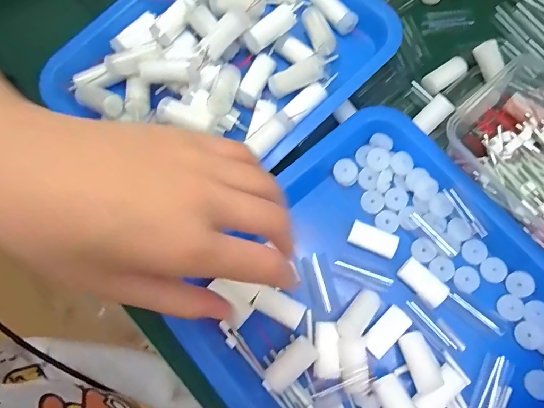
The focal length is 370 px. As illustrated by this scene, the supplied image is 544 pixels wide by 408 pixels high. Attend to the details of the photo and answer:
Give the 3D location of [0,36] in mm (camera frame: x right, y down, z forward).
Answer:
(-299, -187, 445)

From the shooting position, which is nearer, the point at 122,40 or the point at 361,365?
the point at 361,365

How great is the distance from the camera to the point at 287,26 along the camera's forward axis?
0.33m

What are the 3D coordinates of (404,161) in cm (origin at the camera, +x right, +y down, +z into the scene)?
(11.9, -3.8, 32.1)

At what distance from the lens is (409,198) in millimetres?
326

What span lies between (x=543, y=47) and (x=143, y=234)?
1.399 ft

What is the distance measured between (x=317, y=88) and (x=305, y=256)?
0.15 meters

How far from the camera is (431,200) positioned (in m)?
0.31

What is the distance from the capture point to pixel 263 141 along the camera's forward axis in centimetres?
30.9

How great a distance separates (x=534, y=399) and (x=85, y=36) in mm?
501

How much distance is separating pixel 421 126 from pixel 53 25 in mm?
437

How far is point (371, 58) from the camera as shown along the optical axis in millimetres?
323

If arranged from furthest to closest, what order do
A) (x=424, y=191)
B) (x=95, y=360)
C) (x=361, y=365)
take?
(x=95, y=360) > (x=424, y=191) > (x=361, y=365)

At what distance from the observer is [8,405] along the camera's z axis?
268 millimetres

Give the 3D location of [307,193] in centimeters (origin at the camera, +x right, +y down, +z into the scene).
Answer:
(3.4, -1.0, 33.8)

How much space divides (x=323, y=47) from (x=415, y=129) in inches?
4.32

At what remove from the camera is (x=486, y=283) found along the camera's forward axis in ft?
0.99

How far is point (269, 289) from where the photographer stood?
1.008 ft

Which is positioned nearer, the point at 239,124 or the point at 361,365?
the point at 361,365

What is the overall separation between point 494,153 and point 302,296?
0.20 meters

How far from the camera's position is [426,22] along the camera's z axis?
369 mm

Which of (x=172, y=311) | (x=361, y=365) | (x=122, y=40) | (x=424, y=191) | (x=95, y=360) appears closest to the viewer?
(x=172, y=311)

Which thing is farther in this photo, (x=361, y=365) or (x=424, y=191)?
(x=424, y=191)
